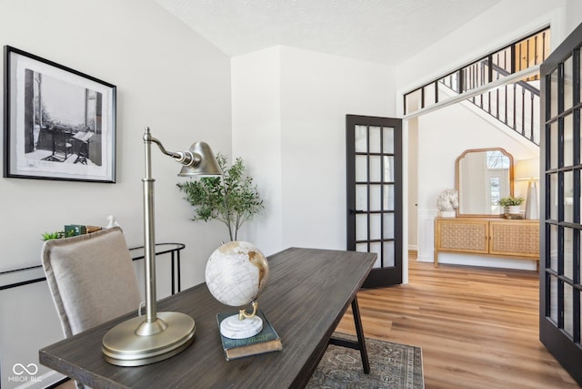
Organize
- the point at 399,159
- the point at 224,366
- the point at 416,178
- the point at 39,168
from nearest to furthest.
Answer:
the point at 224,366, the point at 39,168, the point at 399,159, the point at 416,178

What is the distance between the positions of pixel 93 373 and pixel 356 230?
3.08 metres

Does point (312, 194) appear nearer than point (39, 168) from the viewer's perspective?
No

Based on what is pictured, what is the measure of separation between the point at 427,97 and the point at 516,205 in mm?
2243

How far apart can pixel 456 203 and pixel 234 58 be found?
3823 millimetres

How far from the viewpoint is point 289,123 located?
3266mm

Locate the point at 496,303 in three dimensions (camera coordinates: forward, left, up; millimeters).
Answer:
(3080, -2108, -1122)

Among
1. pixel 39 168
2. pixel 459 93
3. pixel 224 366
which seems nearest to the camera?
pixel 224 366

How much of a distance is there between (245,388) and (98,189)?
6.36 feet

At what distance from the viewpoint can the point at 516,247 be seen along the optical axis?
409cm

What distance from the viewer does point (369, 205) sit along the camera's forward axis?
357 cm

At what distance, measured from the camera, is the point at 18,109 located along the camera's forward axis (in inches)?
64.1

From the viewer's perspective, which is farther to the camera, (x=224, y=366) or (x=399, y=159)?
(x=399, y=159)

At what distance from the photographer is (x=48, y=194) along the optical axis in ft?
5.86

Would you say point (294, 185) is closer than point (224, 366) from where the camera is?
No

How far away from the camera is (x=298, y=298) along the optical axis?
3.86ft

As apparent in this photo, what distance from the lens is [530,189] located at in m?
4.20

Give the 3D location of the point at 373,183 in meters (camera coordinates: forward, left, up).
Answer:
(3.59, -0.98, 0.13)

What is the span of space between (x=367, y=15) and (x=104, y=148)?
246 centimetres

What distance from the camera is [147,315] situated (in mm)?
835

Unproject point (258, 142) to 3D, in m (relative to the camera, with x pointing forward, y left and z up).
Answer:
(3.37, 0.36, 0.58)

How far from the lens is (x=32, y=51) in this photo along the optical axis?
1710 millimetres

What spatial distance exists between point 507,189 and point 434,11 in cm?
316
